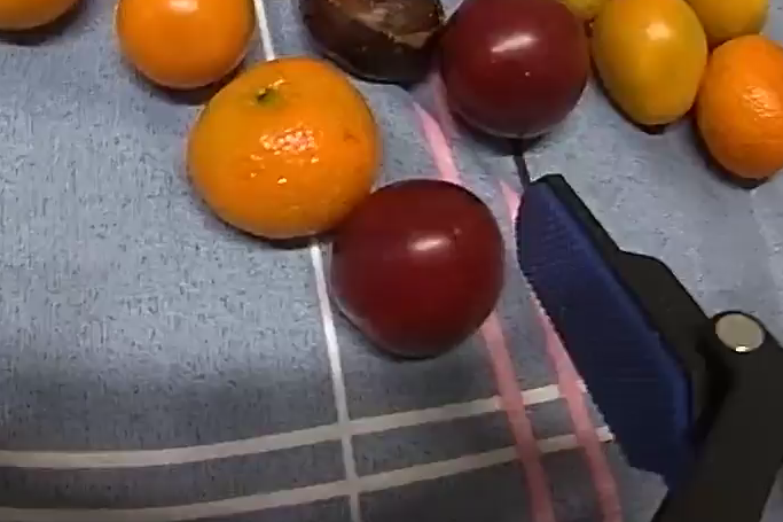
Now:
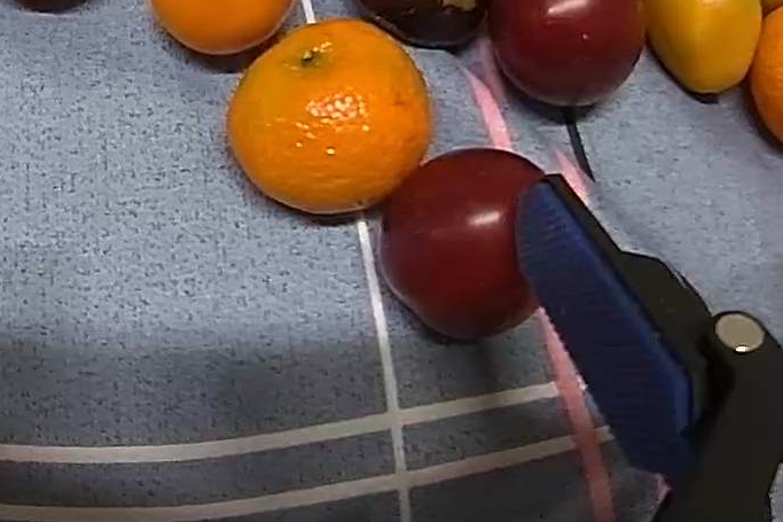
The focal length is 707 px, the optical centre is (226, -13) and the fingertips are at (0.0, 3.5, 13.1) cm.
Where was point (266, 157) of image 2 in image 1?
[224, 186]
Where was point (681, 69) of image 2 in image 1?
[628, 103]
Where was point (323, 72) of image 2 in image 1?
[277, 108]
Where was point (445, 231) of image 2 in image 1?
[394, 255]
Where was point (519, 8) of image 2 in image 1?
[467, 47]
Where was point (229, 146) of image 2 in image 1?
[191, 174]
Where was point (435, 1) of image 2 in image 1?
[386, 40]
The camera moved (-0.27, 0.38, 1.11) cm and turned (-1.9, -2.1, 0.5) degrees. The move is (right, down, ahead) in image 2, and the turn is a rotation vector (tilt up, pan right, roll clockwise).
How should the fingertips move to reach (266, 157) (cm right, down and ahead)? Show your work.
Same point in image 1: (224, 186)
Lens distortion: small
Corrected for the turn = (224, 186) rotated by (1.9, 2.1, -0.5) degrees = (251, 161)
Shift in x = 251 - 266 = -15 px
Pixels from centre = 251 - 226 = 25 px
Depth = (focal length * move right - pixels from centre * move ahead) / shift = (707 * (-0.27) - 25 * 1.11) / (-15) = (-190.89 - 27.75) / (-15) = -218.64 / (-15) = 14.6 cm
Right of the camera = (x - centre x) * depth / focal length = (266 - 226) * 14.6 / 707 = 0.8 cm
Down from the camera = (y - centre y) * depth / focal length = (157 - (-13)) * 14.6 / 707 = 3.5 cm
From the fingertips = (right, down, depth) - fingertips = (0.8, 3.5, 14.6) - (0.0, 3.5, 13.1) = (0.8, 0.0, 1.5) cm
Would the fingertips close on that exact spot? maybe
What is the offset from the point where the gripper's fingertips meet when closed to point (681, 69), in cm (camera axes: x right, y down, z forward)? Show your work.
Same point in image 1: (628, 103)
Lens distortion: too large to triangulate
Depth: about 16.7 cm
Right of the camera: about 12.7 cm
Down from the camera: about 2.3 cm
From the fingertips = (right, down, depth) - fingertips = (12.7, 2.3, 16.7) - (0.0, 3.5, 13.1) = (12.7, -1.2, 3.6) cm
Would the fingertips close on that exact spot? no
